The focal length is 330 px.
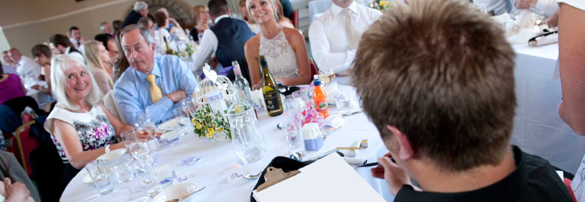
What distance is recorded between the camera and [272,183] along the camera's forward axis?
42.3 inches

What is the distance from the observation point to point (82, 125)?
219 cm

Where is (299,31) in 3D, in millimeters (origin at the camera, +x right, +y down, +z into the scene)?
(61, -609, 2916)

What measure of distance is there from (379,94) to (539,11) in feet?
9.37

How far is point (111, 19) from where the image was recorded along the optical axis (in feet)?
36.9

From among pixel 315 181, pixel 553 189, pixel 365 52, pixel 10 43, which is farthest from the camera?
pixel 10 43

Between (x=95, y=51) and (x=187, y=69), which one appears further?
(x=95, y=51)

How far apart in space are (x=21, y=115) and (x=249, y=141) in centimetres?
345

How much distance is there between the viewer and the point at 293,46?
9.52ft

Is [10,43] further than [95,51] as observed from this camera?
Yes

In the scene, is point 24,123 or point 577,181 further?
point 24,123

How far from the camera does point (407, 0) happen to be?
2.42 ft

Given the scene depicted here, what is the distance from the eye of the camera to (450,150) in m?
0.65

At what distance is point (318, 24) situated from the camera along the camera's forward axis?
2949 mm

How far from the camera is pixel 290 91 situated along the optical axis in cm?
219

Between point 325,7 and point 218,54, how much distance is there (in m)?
4.45

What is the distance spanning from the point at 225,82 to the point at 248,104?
0.31 metres

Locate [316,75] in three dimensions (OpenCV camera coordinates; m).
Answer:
(0.13, -0.13, 1.73)

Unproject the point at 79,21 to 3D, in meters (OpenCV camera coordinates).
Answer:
(-7.13, -2.68, 11.17)

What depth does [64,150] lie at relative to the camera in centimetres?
207

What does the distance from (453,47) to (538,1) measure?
2.63 metres

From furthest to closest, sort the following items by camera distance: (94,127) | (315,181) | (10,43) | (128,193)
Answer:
(10,43), (94,127), (128,193), (315,181)

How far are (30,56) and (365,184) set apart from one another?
12.5m
